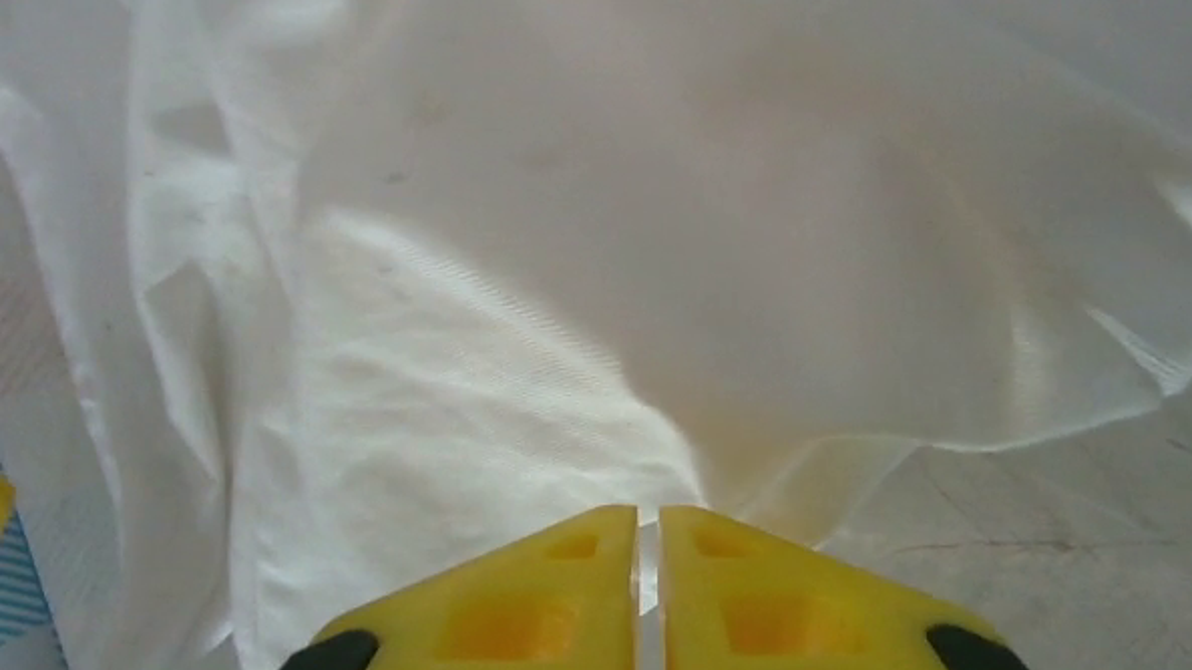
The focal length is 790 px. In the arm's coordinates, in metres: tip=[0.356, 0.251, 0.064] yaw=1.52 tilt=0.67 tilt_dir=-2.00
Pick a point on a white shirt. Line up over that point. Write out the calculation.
White shirt: pixel (664, 168)
Where the gripper would land: (831, 396)
Offset right in the picture: about -0.034 m
Offset up in the picture: about 0.037 m
Picture right, in the arm's axes = (cos(yaw), sin(yaw)) = (cos(1.52), sin(1.52)) = (0.051, 0.999)
Picture up, in the arm's axes = (-sin(yaw), cos(yaw)) = (-0.999, 0.051)
Move = offset right * picture right + offset up * picture up = -0.034 * (0.051, 0.999) + 0.037 * (-0.999, 0.051) = (-0.039, -0.032) m
New position = tip + move = (0.356, 0.251) + (-0.039, -0.032) = (0.317, 0.219) m
Distance to move = sqrt((-0.039)^2 + (-0.032)^2) = 0.050 m
Lined up before the move (within 0.02 m)? 0.050 >= 0.02, so no
